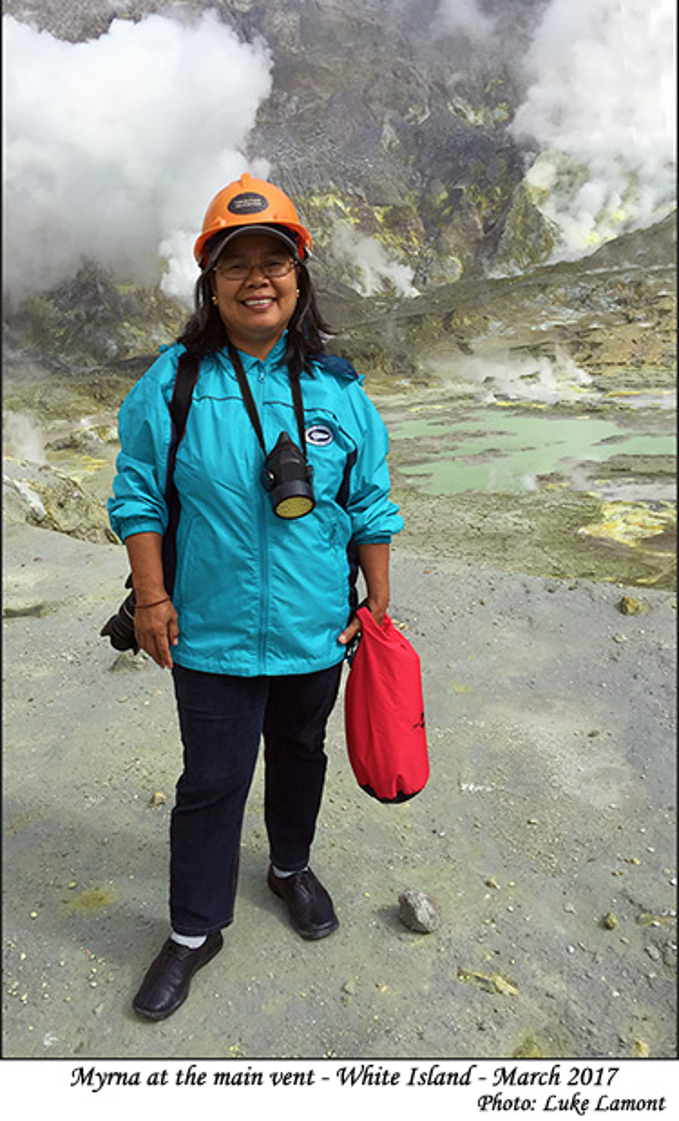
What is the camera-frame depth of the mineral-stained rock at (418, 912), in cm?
152.2
